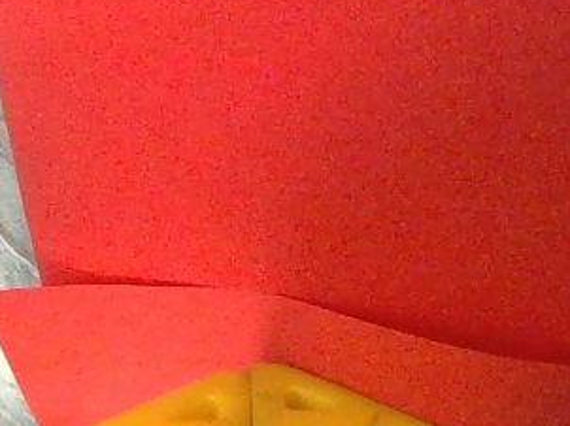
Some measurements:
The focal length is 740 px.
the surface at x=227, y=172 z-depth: 91 millimeters
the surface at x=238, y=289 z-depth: 96 millimeters
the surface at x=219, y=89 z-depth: 88 millimeters
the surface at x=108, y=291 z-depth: 117 millimeters
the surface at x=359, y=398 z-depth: 84 millimeters
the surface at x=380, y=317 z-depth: 82 millimeters
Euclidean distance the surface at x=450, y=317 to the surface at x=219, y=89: 37 millimeters
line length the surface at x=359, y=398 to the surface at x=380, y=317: 10 millimeters
